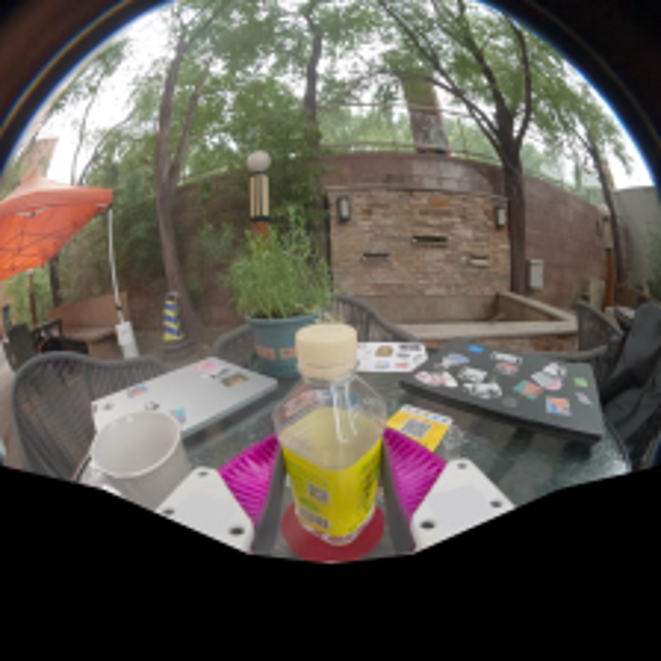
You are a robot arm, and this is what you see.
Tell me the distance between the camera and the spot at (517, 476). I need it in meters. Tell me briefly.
0.188 m.

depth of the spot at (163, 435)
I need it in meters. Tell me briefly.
Roughly 0.189 m from the viewpoint.

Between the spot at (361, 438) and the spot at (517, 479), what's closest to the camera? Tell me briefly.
The spot at (361, 438), by the look of it.

